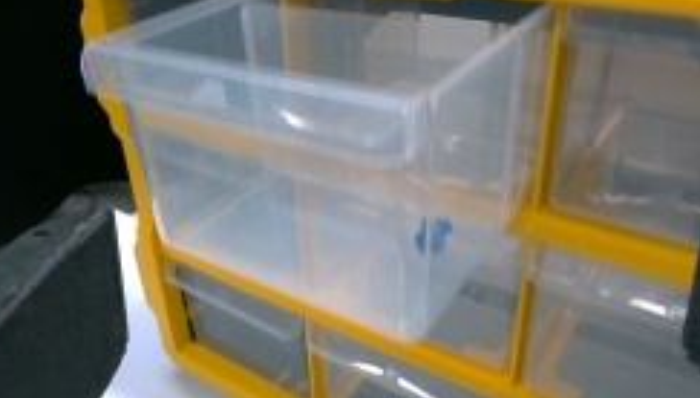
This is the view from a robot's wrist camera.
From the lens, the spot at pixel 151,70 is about 0.18 m away.
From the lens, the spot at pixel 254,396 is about 0.42 m away.
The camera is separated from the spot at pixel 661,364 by 0.25 m.
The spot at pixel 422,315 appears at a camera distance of 0.18 m.
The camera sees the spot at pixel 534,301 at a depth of 0.27 m.
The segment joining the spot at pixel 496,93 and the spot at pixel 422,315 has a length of 0.07 m.
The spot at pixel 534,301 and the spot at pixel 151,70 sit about 0.18 m from each other.
